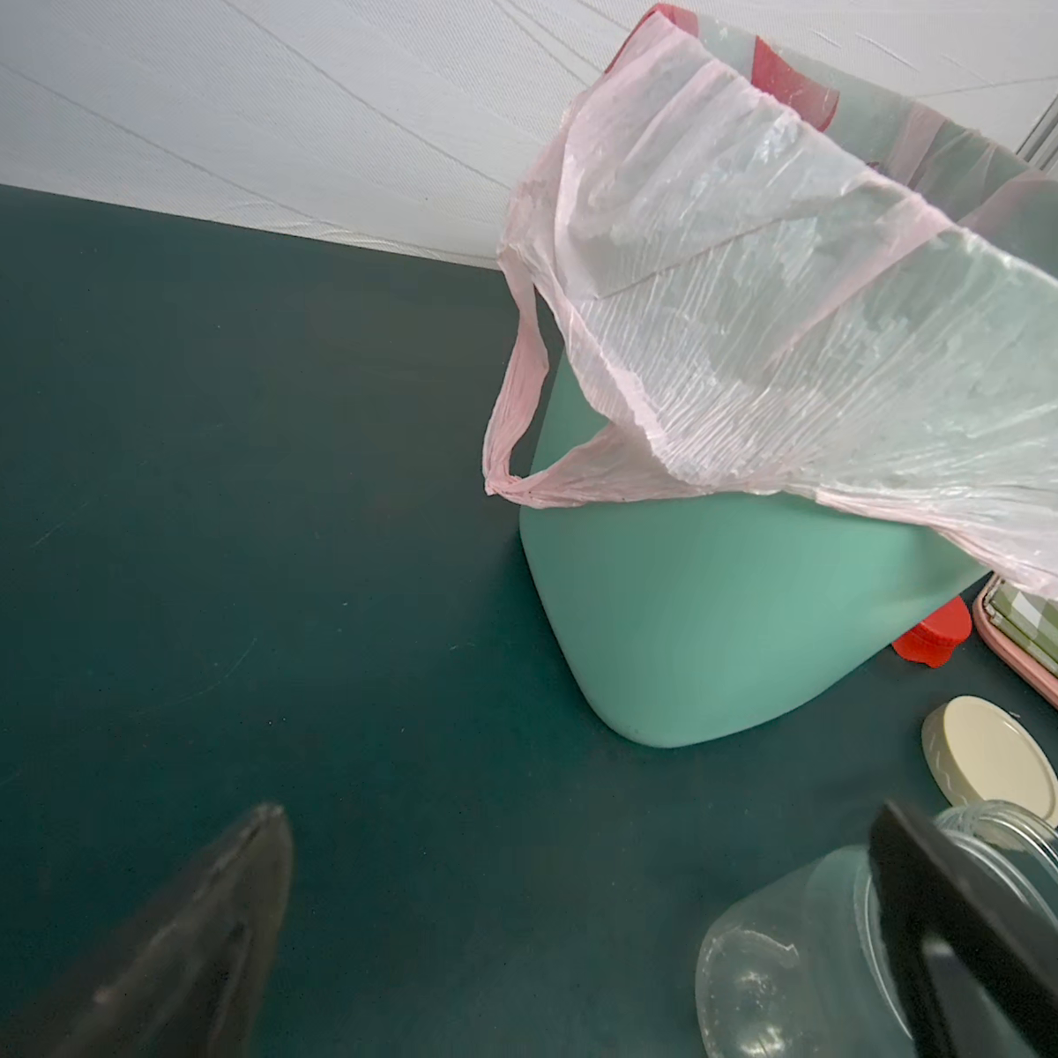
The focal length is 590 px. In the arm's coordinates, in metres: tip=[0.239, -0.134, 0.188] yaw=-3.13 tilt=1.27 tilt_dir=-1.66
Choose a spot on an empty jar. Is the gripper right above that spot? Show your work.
Empty jar: at (777, 971)
Spot straight below the gripper: (420, 1017)
Offset right in the image ≈ 0.152 m
Offset up in the image ≈ 0.019 m
Image right, in the arm's axes = (cos(yaw), sin(yaw)) = (cos(-3.13), sin(-3.13)) = (-1.000, -0.012)
Image up, in the arm's axes = (-sin(yaw), cos(yaw)) = (0.012, -1.000)
Move = offset right × image right + offset up × image up = 0.152 × (-1.000, -0.012) + 0.019 × (0.012, -1.000) = (-0.152, -0.021) m
Goal = tip + move = (0.239, -0.134) + (-0.152, -0.021) = (0.087, -0.155) m
Length of the move = √((-0.152)² + (-0.021)²) = 0.153 m
Lined up (within 0.02 m)? 0.153 ≥ 0.02, so no
